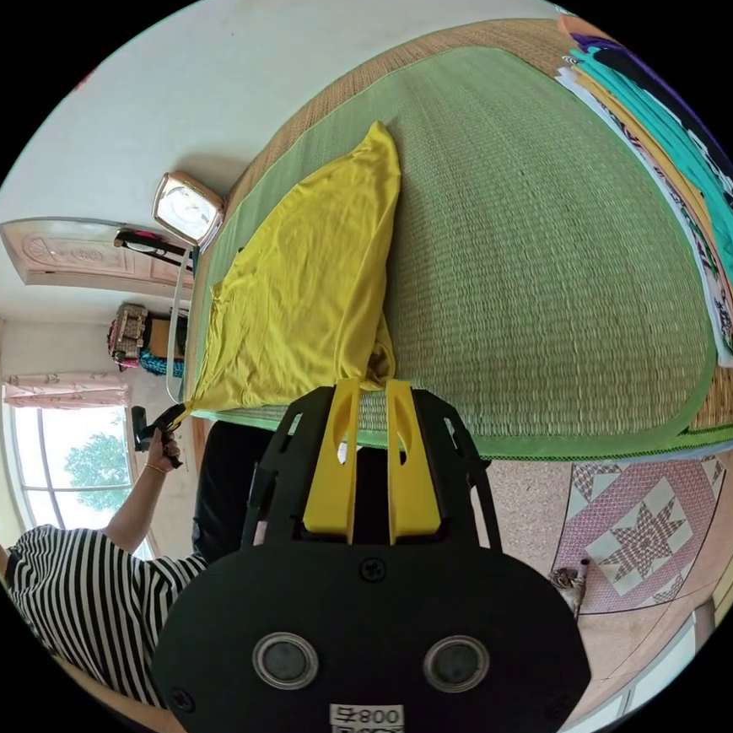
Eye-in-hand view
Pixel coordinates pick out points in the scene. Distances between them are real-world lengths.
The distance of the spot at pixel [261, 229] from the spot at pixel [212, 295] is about 32 cm.
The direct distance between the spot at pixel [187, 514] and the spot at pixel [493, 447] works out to 368 cm.
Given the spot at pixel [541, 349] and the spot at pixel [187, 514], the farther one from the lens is the spot at pixel [187, 514].
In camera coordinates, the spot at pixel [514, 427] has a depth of 14 cm.
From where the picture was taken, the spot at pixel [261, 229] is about 45 cm away.
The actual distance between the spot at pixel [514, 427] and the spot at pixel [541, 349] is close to 6 cm.
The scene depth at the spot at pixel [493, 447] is 15 cm.
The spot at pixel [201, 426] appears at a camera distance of 249 cm.
